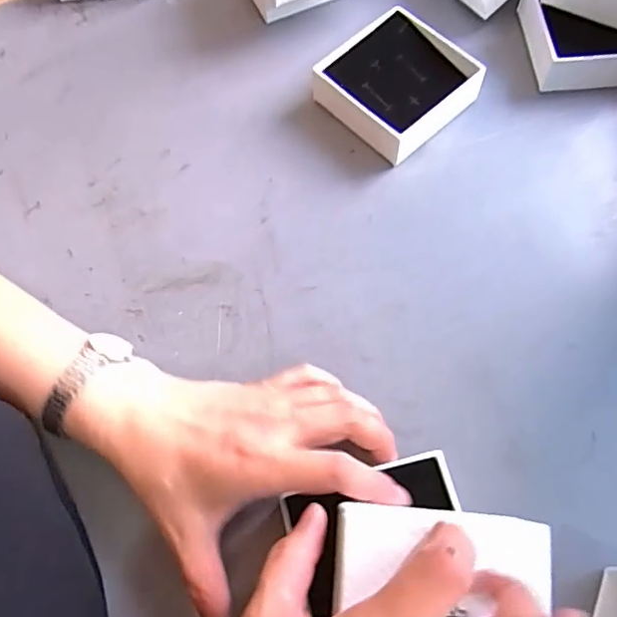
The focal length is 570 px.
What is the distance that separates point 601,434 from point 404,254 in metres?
0.163

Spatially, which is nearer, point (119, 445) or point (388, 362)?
point (119, 445)

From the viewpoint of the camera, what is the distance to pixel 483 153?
0.416 m

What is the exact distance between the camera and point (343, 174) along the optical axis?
41.4cm

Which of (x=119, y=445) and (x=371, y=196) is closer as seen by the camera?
(x=119, y=445)

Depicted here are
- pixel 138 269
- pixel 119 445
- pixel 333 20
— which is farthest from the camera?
pixel 333 20

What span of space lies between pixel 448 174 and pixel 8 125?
0.336 meters

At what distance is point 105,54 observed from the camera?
0.475m

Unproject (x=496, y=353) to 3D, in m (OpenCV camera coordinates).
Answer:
(0.118, 0.028, 0.355)

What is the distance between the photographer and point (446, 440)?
0.335m

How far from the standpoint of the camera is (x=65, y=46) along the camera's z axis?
47.8 cm

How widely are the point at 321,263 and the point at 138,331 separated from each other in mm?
128

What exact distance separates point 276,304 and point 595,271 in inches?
8.41

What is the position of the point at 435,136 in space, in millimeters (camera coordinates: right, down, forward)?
(94, -128, 421)

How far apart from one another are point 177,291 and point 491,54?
0.304 m

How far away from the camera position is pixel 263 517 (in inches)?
12.61

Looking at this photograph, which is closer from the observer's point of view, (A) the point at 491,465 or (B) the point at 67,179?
(A) the point at 491,465

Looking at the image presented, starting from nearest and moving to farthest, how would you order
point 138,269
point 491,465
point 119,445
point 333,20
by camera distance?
1. point 119,445
2. point 491,465
3. point 138,269
4. point 333,20

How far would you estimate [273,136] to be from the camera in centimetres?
42.9

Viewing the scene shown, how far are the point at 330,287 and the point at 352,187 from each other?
81 mm

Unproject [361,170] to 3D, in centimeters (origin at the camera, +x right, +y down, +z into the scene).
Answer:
(3.9, -10.0, 41.5)

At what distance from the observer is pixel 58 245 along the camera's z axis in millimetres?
395

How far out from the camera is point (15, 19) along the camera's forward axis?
1.602 feet
